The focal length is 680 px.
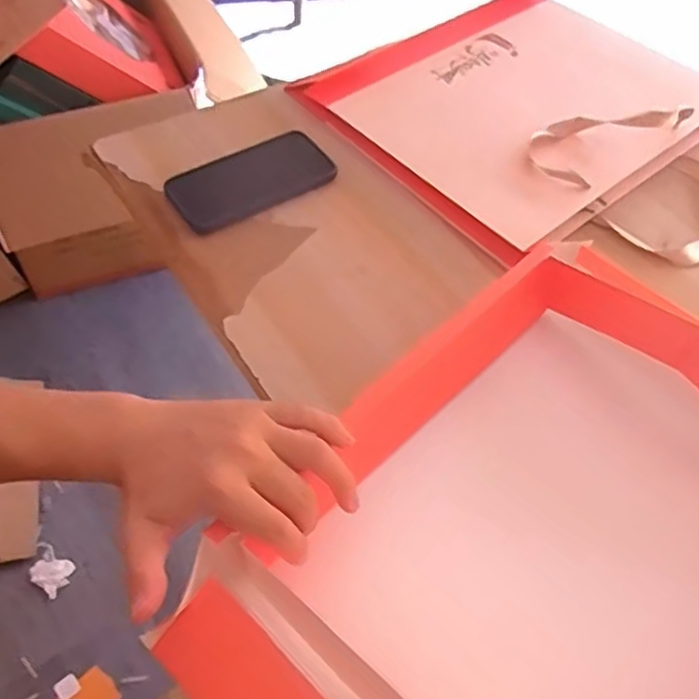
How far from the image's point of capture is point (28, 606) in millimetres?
1105

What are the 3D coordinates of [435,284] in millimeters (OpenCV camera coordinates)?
(80, -60, 630)

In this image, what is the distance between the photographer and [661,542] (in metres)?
0.502

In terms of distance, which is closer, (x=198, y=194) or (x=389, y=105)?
(x=198, y=194)

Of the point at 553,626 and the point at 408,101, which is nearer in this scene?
the point at 553,626

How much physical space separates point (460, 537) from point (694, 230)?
39.4 centimetres

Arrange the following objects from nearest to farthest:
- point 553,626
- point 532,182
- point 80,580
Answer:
point 553,626
point 532,182
point 80,580

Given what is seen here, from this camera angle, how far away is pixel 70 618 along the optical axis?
1102 millimetres

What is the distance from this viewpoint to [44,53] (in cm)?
113.7

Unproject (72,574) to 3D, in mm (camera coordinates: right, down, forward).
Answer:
(-464, 380, 1147)

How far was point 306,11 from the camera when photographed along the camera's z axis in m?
2.034

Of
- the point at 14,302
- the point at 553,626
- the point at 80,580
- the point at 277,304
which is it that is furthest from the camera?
the point at 14,302

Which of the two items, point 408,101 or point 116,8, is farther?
point 116,8

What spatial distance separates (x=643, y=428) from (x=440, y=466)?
6.33 inches

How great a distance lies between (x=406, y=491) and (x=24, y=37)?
3.063ft

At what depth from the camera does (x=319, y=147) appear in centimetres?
69.5

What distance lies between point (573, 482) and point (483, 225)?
261 millimetres

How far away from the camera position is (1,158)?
1167 mm

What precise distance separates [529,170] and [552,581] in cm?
38.7

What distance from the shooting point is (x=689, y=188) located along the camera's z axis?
0.703 m

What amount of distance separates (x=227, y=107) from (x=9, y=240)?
661mm

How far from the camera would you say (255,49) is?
6.571ft

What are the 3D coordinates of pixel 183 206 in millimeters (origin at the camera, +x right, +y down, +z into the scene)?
(-156, -135, 648)
